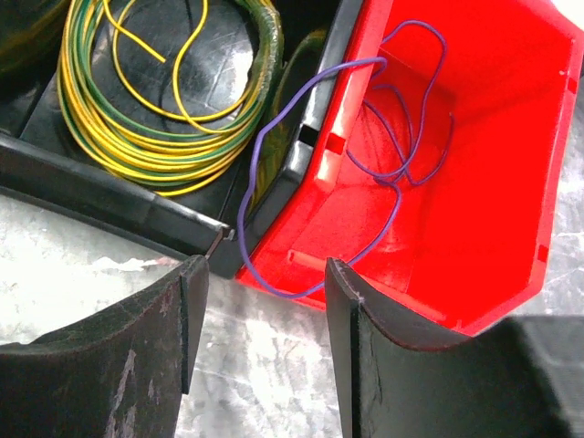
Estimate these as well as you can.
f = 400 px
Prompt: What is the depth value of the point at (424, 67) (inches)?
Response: 9.9 inches

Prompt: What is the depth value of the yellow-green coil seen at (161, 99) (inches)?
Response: 7.7 inches

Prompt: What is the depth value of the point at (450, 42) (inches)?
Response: 9.0 inches

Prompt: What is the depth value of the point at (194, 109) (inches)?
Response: 8.0 inches

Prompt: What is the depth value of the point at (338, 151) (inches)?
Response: 5.7 inches

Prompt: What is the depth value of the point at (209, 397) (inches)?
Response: 7.7 inches

